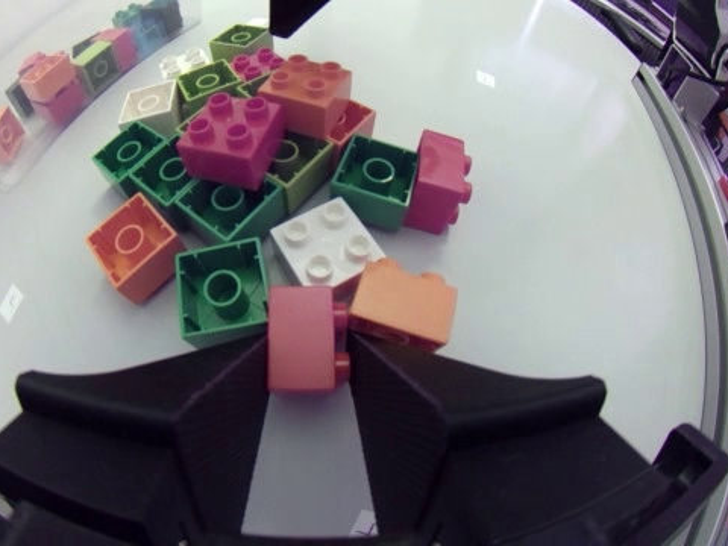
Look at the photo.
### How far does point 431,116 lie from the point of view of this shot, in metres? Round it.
Looks like 0.19 metres.

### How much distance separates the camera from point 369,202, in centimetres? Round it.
I'd say 13 centimetres.

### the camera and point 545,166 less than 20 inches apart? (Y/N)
Y.

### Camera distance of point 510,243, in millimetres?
Maybe 158 millimetres.

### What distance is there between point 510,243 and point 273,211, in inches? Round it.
About 4 inches.

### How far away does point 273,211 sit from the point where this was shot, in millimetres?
131 millimetres.

